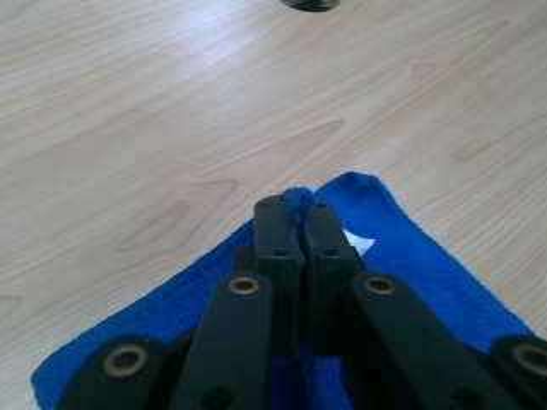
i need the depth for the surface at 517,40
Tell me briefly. I'd say 0.27 m.
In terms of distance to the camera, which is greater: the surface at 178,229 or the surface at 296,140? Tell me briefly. The surface at 296,140 is the farther one.
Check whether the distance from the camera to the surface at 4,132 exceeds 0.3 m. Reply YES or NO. NO
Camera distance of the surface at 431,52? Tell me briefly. Approximately 0.25 m.
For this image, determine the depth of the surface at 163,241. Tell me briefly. Close to 0.15 m.
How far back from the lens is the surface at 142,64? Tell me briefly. It's about 0.20 m away.
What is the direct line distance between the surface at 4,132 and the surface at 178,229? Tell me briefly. 0.10 m or so.
